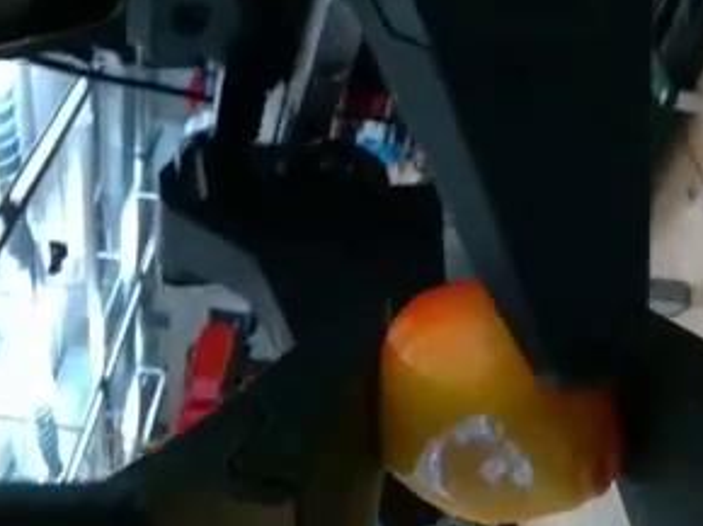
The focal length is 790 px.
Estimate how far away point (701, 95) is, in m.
0.500
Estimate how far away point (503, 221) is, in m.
0.083
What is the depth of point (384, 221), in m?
0.173
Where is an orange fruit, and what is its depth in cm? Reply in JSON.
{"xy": [500, 444], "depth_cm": 8.6}
